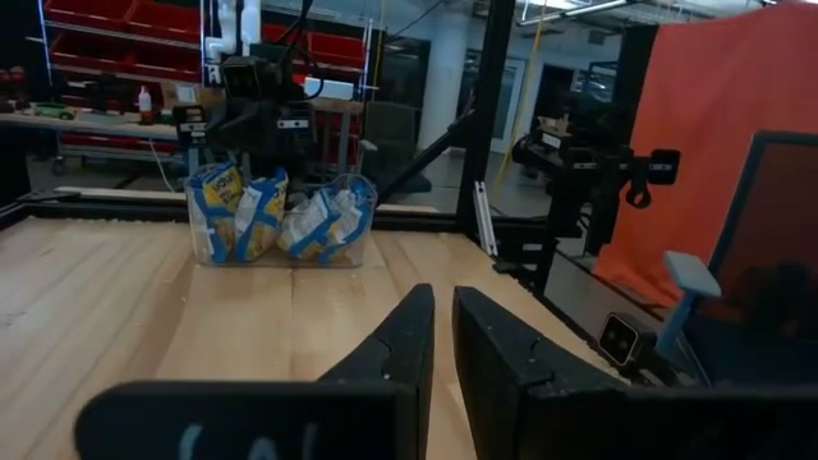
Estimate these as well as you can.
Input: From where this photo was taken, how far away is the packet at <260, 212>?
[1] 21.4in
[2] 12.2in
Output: [1] 21.4in
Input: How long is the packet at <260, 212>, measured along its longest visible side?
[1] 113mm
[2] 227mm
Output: [1] 113mm
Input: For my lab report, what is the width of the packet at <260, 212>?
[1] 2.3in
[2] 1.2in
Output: [1] 2.3in
